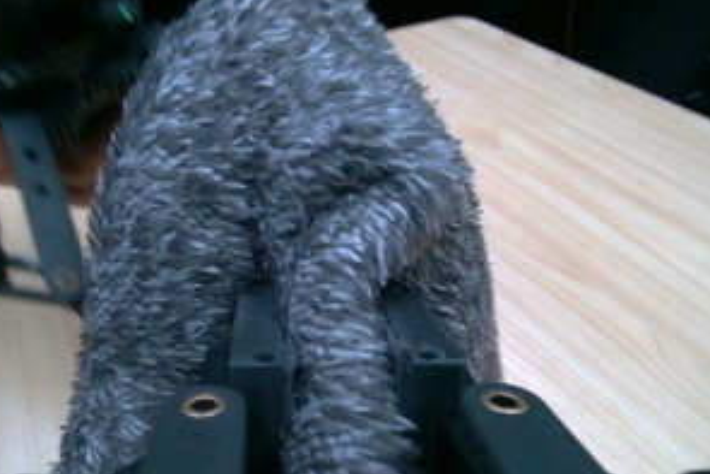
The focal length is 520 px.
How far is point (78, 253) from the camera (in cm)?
12.6
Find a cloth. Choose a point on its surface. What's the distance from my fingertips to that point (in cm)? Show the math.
Where the fingertips would meet: pixel (321, 321), depth ≈ 11.2 cm
Cloth: pixel (302, 234), depth ≈ 9.1 cm
Forward = object depth − fingertip depth = 9.1 − 11.2 = -2.1 cm
Right of the fingertips ≈ -0.5 cm
Down from the fingertips ≈ -1.7 cm
Straight-line distance = √(forward² + right² + down²) = √((-2.1)² + (-0.5)² + (-1.7)²) = 2.7 cm
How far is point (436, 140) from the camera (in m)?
0.093
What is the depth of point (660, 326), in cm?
27.2
